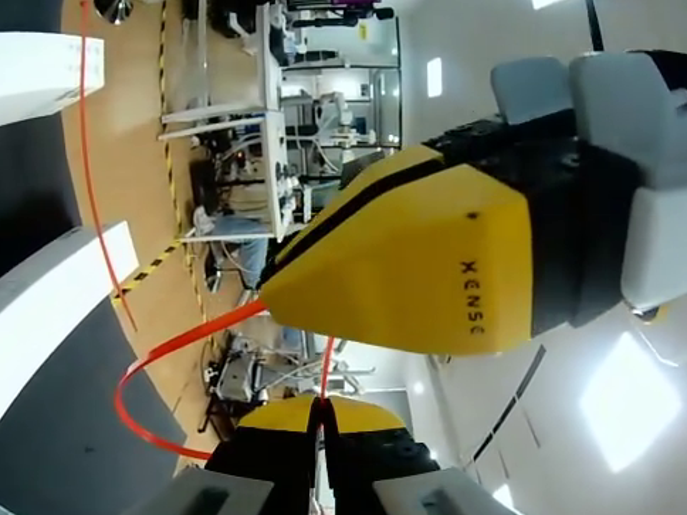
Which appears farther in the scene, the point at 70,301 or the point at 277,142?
the point at 277,142

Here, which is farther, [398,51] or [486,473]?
[398,51]

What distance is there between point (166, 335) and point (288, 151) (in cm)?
203.6

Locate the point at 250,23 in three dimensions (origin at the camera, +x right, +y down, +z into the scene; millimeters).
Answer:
(-863, -2340, 2190)

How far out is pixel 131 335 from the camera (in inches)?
49.85

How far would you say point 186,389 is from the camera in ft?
5.887

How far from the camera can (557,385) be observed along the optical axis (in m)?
1.530

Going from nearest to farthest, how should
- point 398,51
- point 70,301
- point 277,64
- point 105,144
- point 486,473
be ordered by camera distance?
point 70,301
point 105,144
point 277,64
point 486,473
point 398,51

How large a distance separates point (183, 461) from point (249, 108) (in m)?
2.396

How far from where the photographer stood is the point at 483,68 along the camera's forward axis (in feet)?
8.094

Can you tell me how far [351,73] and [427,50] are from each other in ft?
5.329

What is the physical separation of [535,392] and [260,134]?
10.820ft

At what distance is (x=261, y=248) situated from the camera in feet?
7.093

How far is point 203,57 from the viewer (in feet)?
5.216

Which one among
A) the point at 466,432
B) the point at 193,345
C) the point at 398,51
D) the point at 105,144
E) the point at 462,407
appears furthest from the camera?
the point at 398,51

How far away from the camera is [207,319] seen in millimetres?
2273

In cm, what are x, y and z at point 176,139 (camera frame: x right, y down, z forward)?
(-113.6, -83.1, 172.7)

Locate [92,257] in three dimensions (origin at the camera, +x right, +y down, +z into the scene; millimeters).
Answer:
(-248, -3, 222)

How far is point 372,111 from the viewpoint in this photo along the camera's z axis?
5.294m

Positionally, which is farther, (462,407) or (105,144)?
(462,407)

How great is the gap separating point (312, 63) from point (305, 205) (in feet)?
13.605

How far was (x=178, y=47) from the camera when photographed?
1.502 metres

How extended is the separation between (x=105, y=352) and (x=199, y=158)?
85.10 inches
